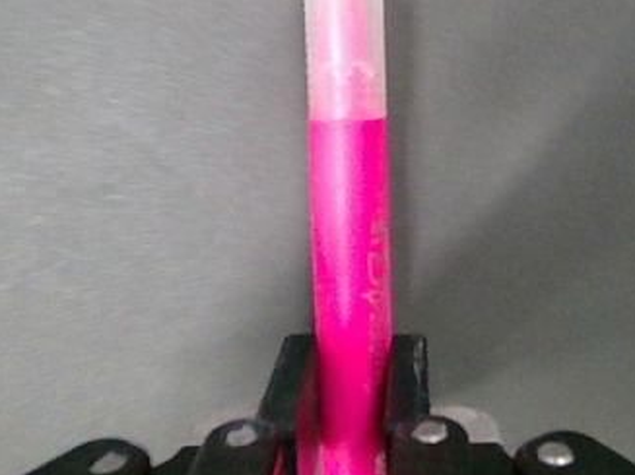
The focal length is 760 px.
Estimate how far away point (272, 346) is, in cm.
16.7
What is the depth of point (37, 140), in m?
0.160
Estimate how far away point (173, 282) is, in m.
0.165
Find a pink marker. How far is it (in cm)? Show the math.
Position in the image: (344, 12)
Edge pixels: (314, 259), (389, 257)
Apparent span = sqrt((389 - 314)^2 + (259 - 257)^2) = 75 px
True span ≈ 1.5 cm
Distance = focal length * true span / apparent span = 760 * 1.5 / 75 = 15.2 cm
